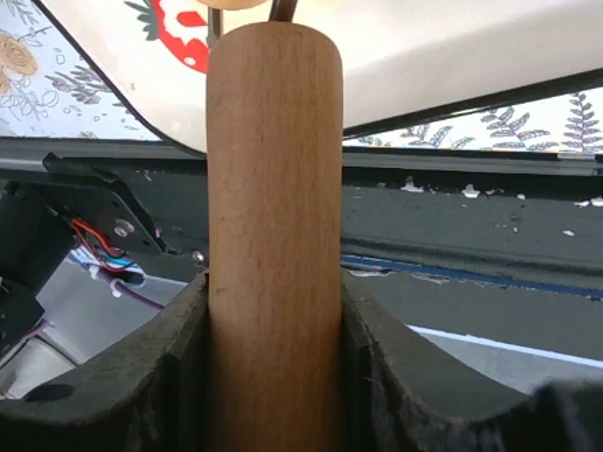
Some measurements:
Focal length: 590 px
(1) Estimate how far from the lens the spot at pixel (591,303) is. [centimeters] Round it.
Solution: 28 centimeters
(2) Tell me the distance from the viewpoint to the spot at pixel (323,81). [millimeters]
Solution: 119 millimeters
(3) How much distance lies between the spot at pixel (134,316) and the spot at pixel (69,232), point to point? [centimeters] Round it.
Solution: 17 centimeters
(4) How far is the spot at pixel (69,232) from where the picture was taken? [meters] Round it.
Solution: 0.43 meters
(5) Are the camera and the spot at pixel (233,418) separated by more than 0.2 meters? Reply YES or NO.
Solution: NO
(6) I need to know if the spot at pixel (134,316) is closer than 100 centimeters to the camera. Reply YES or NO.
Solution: YES
